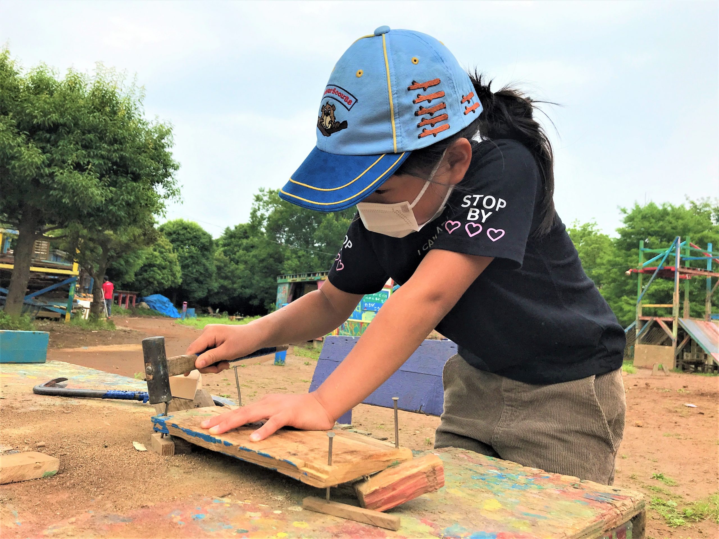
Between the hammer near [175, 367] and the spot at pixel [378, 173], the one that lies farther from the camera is the hammer near [175, 367].
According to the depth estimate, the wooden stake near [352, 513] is 802 mm from the camera.
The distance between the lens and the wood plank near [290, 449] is 862 mm.
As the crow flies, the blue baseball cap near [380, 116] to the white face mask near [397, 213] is 137 mm.
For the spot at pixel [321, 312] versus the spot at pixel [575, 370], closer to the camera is the spot at pixel [575, 370].
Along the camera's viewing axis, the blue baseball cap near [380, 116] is 905 mm out.
